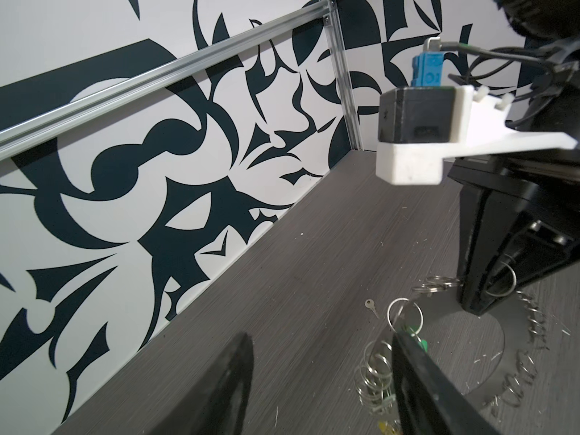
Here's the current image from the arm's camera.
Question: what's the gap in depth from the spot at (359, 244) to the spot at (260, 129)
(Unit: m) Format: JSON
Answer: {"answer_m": 0.120}

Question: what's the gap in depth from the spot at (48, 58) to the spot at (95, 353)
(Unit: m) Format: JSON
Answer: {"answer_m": 0.148}

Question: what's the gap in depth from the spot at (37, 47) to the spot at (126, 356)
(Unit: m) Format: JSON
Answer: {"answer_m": 0.193}

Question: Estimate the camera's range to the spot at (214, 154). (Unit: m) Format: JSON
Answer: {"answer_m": 0.606}

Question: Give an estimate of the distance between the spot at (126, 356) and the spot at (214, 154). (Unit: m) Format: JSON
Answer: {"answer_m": 0.463}

